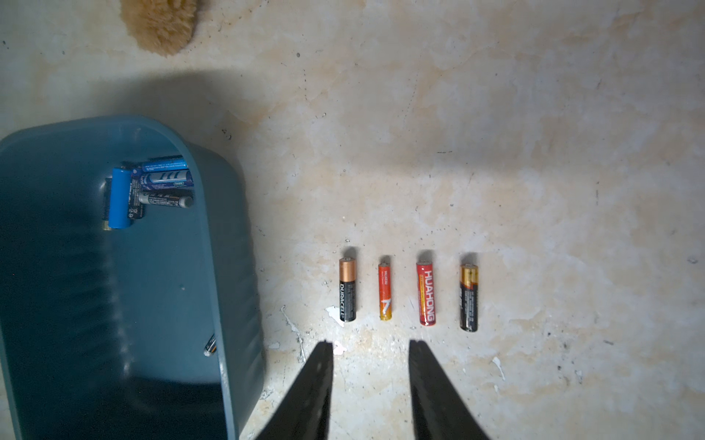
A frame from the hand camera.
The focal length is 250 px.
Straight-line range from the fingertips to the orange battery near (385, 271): 11.0 cm.
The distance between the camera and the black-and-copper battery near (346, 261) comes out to 20.3 cm.
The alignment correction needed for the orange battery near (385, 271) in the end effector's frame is 1.7 cm right and 4.0 cm down.
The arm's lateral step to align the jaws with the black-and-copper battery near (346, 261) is 1.5 cm left.
